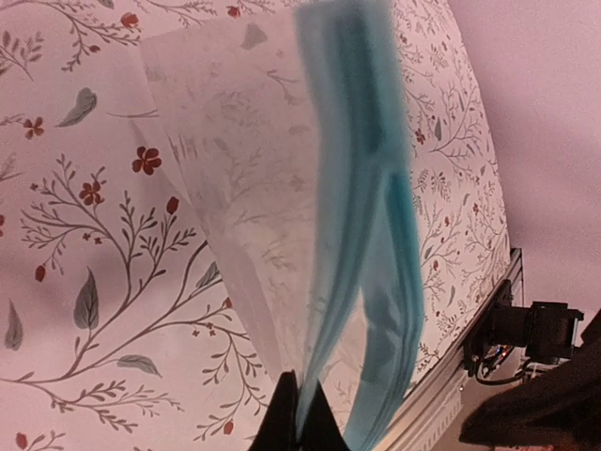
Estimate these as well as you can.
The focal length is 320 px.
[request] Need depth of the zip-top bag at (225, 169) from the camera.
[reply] Estimated at 7.6 inches.
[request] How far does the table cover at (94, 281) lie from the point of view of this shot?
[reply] 5.6 inches or so.
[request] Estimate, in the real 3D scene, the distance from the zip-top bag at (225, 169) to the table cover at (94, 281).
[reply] The distance is about 4.0 inches.
